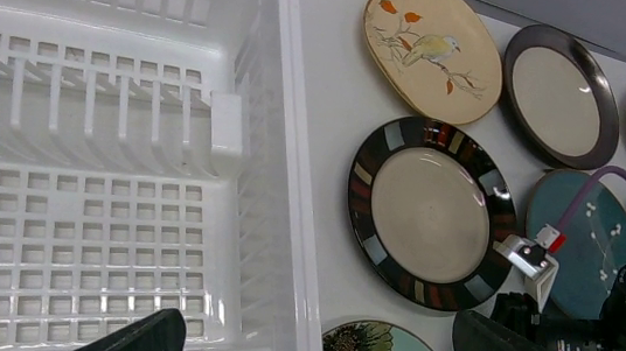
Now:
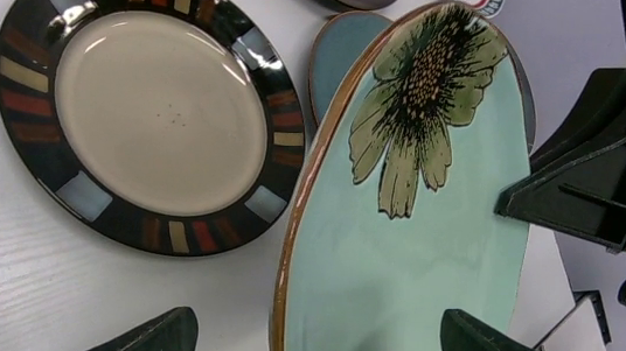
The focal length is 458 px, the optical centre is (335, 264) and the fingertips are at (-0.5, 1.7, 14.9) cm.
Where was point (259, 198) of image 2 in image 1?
[475, 283]
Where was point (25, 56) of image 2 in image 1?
[365, 164]
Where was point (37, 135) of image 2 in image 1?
[360, 208]
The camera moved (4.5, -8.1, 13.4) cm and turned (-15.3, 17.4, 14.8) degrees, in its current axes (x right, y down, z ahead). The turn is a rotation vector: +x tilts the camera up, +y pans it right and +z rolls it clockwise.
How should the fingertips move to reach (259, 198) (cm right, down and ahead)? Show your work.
Same point in image 1: (475, 283)
Lens distortion: small
With the camera's turn undone = (475, 283) rotated by (15.3, -17.4, -14.8) degrees = (319, 143)
Parallax in x = 319 - 259 = 60 px
Pixels from centre = 319 - 335 = -16 px
Depth = (focal length · move right - pixels from centre · move ahead) / parallax = (458 · 4.5 - (-16) · 13.4) / 60 = (2061 - (-214.4)) / 60 = 2275.4 / 60 = 37.9 cm
Right of the camera = (x - centre x) · depth / focal length = (259 - 335) · 37.9 / 458 = -6.3 cm
Down from the camera = (y - centre y) · depth / focal length = (198 - 264) · 37.9 / 458 = -5.5 cm
Offset = (right, down, depth) - fingertips = (-6.3, -5.5, 37.9) - (-0.5, 1.7, 14.9) = (-5.8, -7.2, 23.0) cm
Would closing now pinch that exact spot? no
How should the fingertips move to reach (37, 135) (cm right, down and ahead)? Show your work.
Same point in image 1: (360, 208)
Lens distortion: small
With the camera's turn undone = (360, 208) rotated by (15.3, -17.4, -14.8) degrees = (181, 86)
Parallax in x = 181 - 37 = 144 px
Pixels from centre = 181 - 335 = -154 px
Depth = (focal length · move right - pixels from centre · move ahead) / parallax = (458 · 4.5 - (-154) · 13.4) / 144 = (2061 - (-2063.6)) / 144 = 4124.6 / 144 = 28.6 cm
Right of the camera ≈ -18.8 cm
Down from the camera ≈ -8.2 cm
Offset = (right, down, depth) - fingertips = (-18.8, -8.2, 28.6) - (-0.5, 1.7, 14.9) = (-18.3, -9.9, 13.7) cm
Would closing now pinch that exact spot? no
